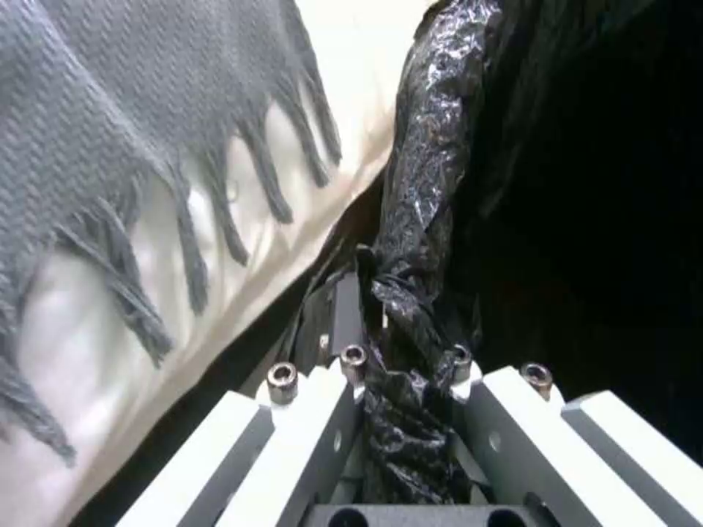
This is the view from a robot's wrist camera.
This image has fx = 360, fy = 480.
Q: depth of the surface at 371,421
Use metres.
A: I'd estimate 0.101m.
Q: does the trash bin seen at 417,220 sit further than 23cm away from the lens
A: no
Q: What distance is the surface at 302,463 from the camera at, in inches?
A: The depth is 2.8in.
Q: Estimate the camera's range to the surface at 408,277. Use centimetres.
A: Maybe 11.9cm.
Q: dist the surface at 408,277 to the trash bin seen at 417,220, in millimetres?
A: My estimate is 15mm.
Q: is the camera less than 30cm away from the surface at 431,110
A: yes
